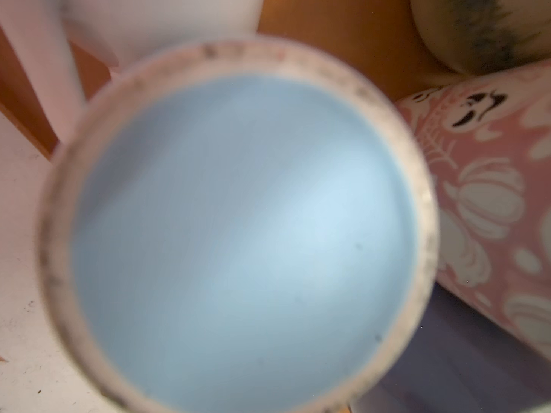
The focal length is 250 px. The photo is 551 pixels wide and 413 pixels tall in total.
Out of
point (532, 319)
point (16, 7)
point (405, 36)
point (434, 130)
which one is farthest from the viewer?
point (405, 36)

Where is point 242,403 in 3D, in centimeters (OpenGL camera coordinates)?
(-0.6, -3.2, -4.5)

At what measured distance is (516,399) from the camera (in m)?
0.085

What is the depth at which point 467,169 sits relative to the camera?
78mm

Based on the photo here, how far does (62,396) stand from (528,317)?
0.229m

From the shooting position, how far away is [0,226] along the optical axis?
12.3 cm

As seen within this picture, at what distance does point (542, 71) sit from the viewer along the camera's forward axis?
0.076 metres

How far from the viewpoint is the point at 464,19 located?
0.102 m

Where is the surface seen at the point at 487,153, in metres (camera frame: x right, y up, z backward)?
(0.058, 0.014, -0.074)

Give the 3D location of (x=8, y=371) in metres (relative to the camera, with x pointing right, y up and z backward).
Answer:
(-0.160, -0.092, -0.142)

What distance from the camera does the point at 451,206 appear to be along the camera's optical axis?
0.082 m

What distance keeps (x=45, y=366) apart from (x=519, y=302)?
0.225 m

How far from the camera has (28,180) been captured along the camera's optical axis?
12.1 cm

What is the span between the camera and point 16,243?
0.126 m

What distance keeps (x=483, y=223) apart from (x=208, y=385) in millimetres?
77

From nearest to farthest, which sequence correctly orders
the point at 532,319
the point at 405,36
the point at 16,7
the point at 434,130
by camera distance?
the point at 16,7, the point at 532,319, the point at 434,130, the point at 405,36

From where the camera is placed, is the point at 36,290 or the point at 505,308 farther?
the point at 36,290

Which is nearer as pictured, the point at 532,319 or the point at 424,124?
the point at 532,319

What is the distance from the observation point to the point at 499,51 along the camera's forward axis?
101 millimetres

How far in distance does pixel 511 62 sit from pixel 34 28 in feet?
0.494

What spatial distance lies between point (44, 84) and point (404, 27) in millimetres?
155

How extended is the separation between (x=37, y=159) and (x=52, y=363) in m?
0.115

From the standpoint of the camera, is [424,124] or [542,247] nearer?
[542,247]
